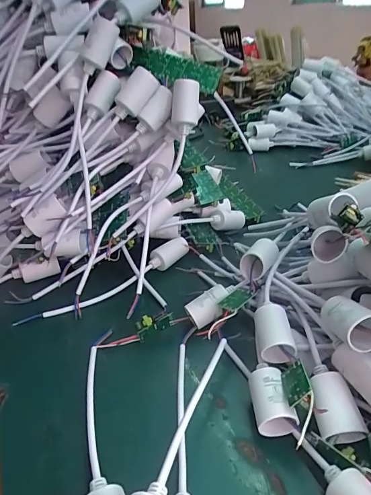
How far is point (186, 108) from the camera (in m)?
0.39
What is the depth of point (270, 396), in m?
0.28
